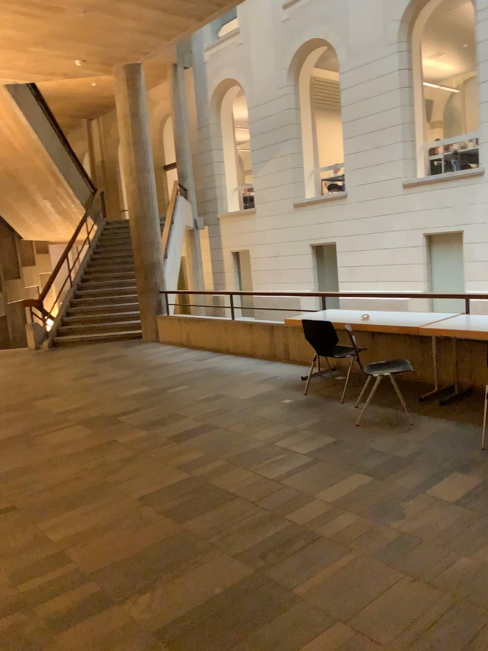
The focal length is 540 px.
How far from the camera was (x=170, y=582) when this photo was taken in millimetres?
2600

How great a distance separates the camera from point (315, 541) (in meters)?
2.84

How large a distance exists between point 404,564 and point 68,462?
2687mm

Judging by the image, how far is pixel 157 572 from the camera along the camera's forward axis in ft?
8.82

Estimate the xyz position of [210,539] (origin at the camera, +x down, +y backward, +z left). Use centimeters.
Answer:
(118, -296, 19)

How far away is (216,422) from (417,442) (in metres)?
1.81

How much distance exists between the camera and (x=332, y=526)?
9.77 feet

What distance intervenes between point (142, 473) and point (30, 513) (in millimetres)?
802

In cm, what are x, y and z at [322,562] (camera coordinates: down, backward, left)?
(117, -265, -38)

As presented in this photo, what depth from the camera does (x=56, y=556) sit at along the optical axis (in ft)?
9.50

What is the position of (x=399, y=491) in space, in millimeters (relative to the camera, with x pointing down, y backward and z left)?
(1032, -3332, -951)

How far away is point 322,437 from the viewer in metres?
4.36

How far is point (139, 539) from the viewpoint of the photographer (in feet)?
9.88

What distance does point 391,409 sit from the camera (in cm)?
487

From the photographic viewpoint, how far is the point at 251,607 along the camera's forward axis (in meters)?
2.37
